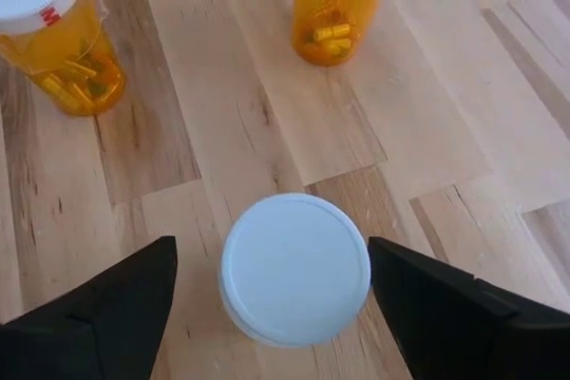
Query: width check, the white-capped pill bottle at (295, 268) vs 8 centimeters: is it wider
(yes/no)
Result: No
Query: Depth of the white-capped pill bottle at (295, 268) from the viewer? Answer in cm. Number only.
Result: 7.9
